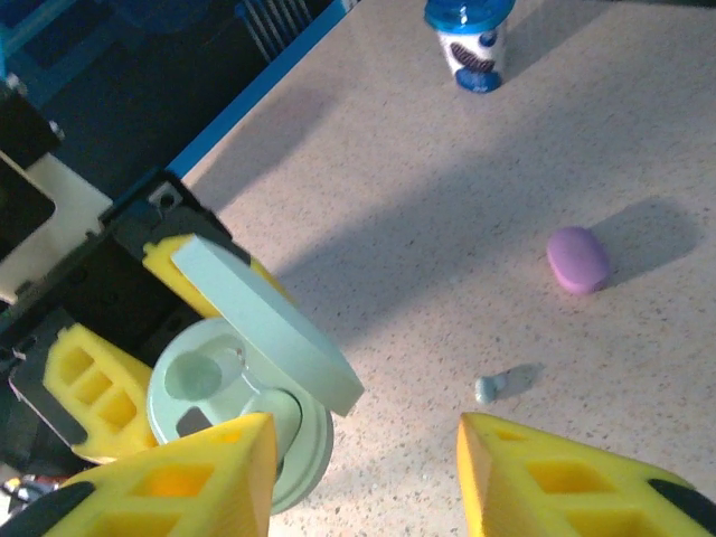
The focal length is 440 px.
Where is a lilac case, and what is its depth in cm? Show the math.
Pixel: (577, 257)
Edge pixels: (563, 228), (594, 291)
Apparent size = sqrt((594 - 563)^2 + (291 - 228)^2) = 70 px
Actual size ≈ 5.9 cm
Distance from the camera = focal length * actual size / apparent size = 440 * 5.9 / 70 = 37.1 cm
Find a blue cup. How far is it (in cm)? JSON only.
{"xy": [471, 27], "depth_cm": 44.9}
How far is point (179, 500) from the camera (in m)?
0.059
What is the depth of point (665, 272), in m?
0.353
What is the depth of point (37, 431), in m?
0.389
